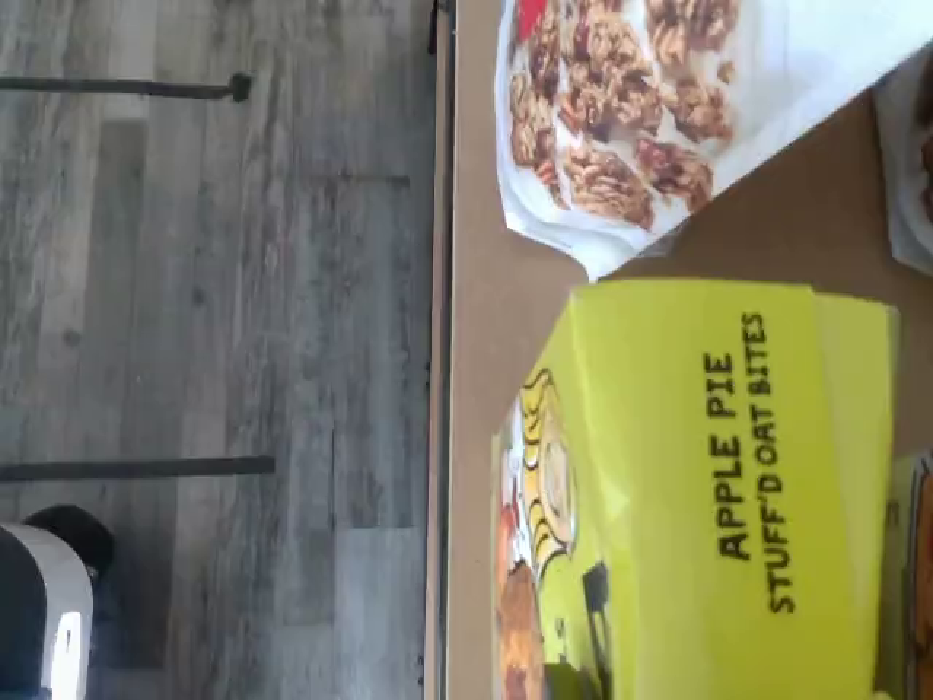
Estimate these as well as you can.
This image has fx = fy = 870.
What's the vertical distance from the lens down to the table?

It's 10.6 inches up.

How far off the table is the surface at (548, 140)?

Its height is 1.9 inches.

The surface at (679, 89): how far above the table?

Its height is 4.0 inches.

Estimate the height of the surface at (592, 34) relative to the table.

It's 3.4 inches up.

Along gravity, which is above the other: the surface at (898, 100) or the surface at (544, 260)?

The surface at (898, 100) is higher.

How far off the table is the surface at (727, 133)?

It's 4.1 inches up.

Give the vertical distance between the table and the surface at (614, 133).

It's 3.0 inches up.

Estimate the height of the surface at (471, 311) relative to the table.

It's 0.0 inches up.

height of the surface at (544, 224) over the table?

It's 0.8 inches up.

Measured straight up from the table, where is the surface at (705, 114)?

It's 4.0 inches up.

